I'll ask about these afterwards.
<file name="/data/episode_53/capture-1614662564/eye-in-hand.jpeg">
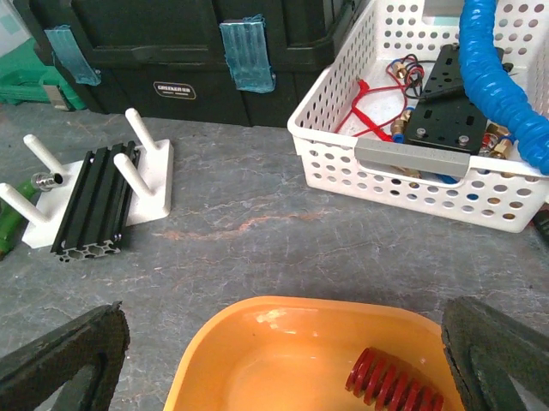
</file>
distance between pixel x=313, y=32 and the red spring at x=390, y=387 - 286 millimetres
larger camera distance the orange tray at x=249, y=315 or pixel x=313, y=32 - pixel x=313, y=32
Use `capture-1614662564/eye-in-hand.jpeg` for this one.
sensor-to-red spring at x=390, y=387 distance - 194 millimetres
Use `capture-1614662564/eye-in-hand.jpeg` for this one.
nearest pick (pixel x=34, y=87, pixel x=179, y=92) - pixel x=179, y=92
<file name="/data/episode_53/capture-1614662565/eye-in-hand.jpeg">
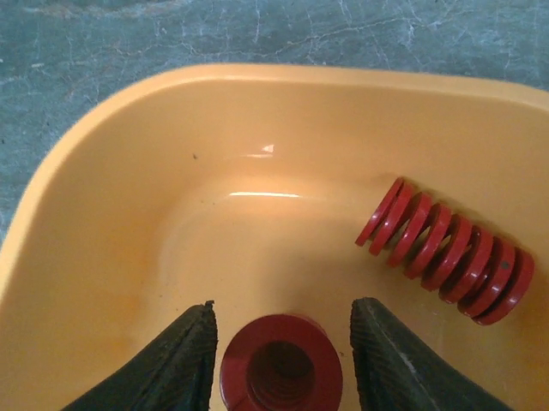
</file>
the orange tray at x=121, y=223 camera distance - 112 millimetres
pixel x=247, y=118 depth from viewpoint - 99 millimetres
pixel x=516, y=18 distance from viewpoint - 158 millimetres
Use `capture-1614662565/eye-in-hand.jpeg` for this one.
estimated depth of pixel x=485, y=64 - 153 millimetres
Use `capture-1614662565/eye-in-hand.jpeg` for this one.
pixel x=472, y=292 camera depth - 108 millimetres
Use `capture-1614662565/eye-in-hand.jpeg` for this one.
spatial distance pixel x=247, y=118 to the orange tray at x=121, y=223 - 55 millimetres
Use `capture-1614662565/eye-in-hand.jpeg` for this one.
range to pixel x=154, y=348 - 68 millimetres
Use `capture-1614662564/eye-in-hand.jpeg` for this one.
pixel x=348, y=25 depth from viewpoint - 351 millimetres
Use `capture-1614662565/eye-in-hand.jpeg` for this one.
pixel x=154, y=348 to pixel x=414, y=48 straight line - 167 millimetres
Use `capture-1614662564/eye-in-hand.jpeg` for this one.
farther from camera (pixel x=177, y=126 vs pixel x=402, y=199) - pixel x=177, y=126
